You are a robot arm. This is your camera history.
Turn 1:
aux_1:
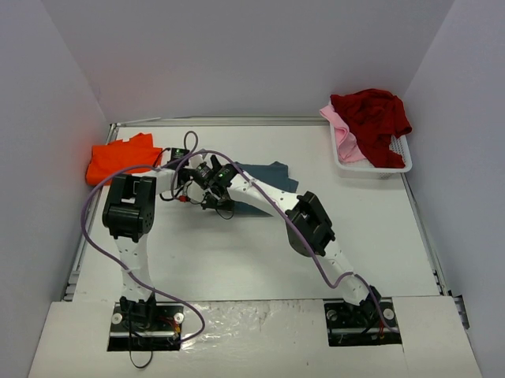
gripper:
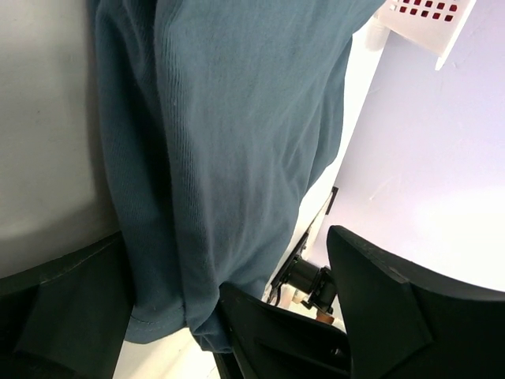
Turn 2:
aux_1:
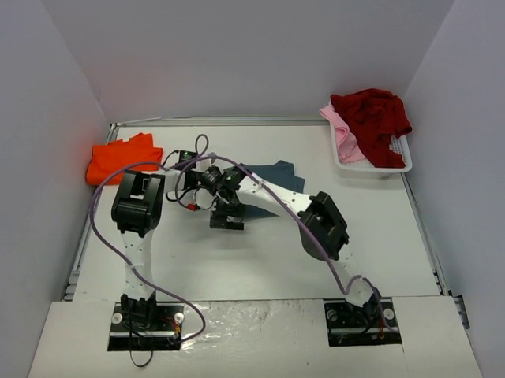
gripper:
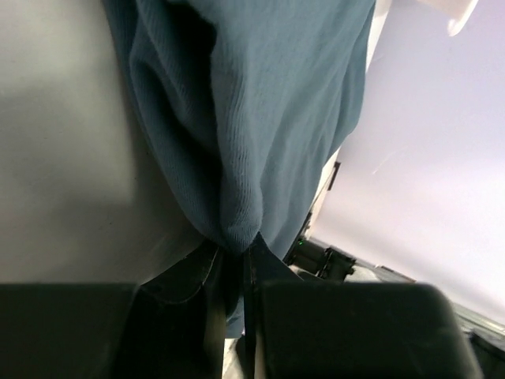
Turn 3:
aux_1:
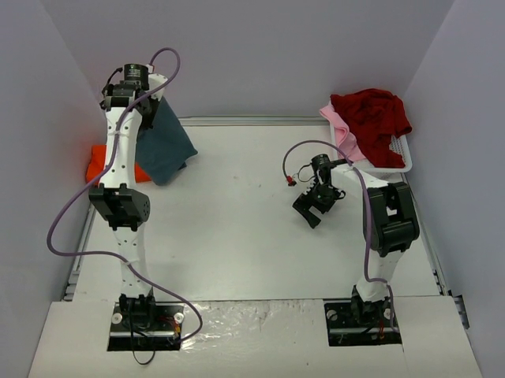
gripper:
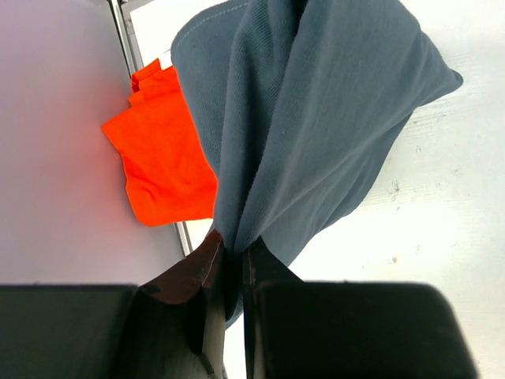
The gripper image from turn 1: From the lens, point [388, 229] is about 85.3 cm away.
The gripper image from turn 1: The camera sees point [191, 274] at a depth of 12.7 cm.
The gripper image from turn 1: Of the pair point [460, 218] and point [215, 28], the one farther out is point [460, 218].
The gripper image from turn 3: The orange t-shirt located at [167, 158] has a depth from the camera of 40.9 cm.
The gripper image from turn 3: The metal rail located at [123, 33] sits 43.7 cm from the camera.
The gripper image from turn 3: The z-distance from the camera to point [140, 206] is 43.4 cm.
